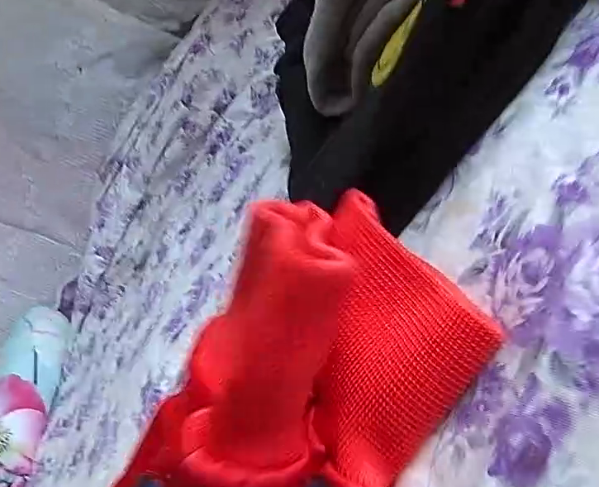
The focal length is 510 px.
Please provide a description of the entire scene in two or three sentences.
A red fabric item with a ribbed section lies on a white cloth decorated with purple flowers. Behind it are a black fabric item with a yellow detail and a piece of grey-brown fabric. A pale surface occupies the upper left, and a light blue and pink object is partly visible at the lower left.
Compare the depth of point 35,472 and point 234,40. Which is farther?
point 234,40
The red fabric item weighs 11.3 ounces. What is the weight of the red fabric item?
11.3 ounces
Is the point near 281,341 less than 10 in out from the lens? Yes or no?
yes
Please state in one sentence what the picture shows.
The picture shows red and black fabric items lying on a white cloth with a purple floral pattern.
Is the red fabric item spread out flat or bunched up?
The red fabric item is bunched up.
